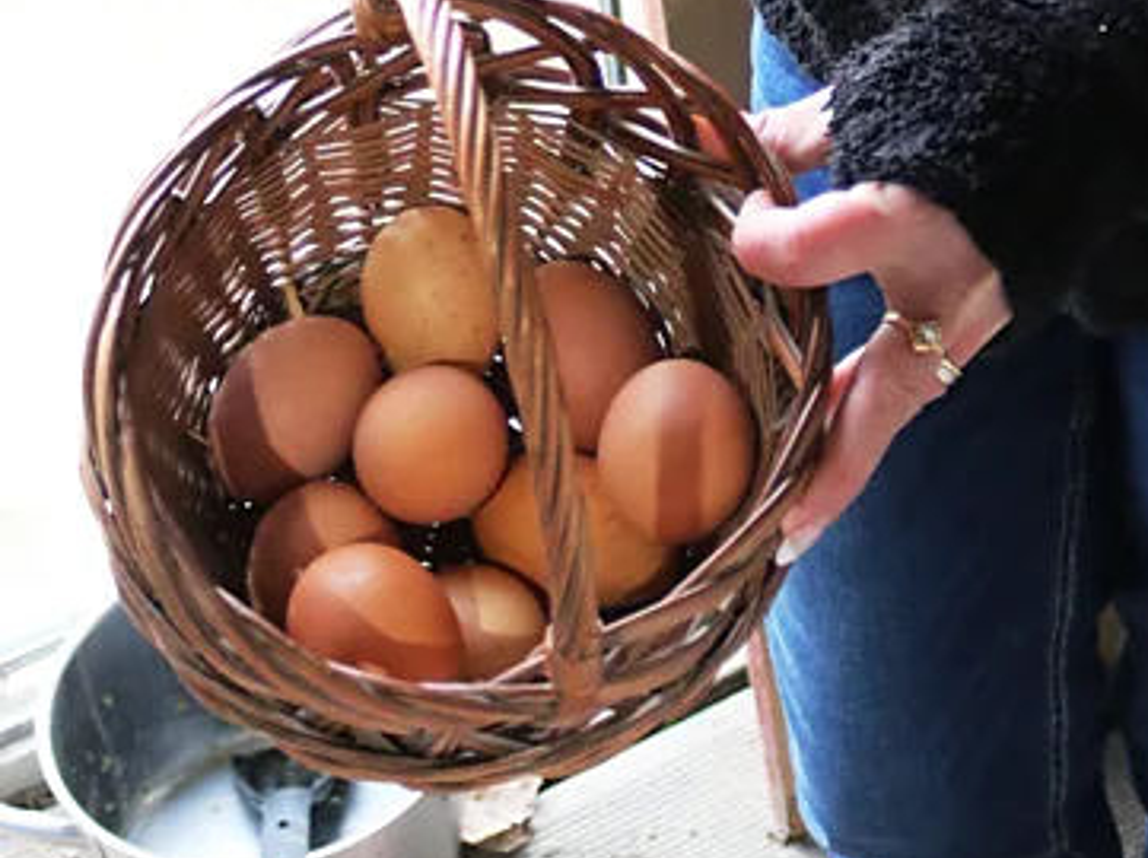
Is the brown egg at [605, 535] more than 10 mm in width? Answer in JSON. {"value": true}
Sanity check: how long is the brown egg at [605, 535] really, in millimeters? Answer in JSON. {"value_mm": 57}
